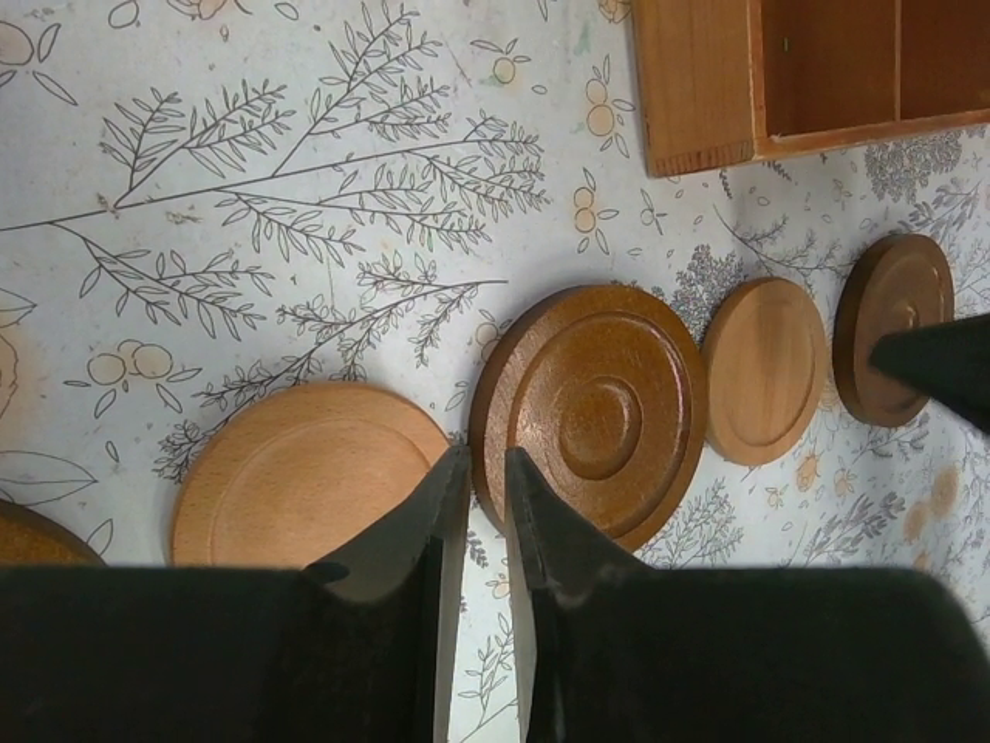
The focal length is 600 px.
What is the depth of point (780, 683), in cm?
3.0
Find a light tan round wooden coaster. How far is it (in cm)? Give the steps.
Position in the image: (764, 349)
Opposite edges: (760, 281), (773, 460)
Span in pixels = √((773 − 760)² + (460 − 281)²) = 179 px
Physical span ≈ 8.8 cm
Distance from the camera = focal length × physical span ÷ span in pixels = 600 × 8.8 ÷ 179 = 29.5 cm
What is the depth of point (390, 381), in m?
0.193
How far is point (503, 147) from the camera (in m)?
0.201
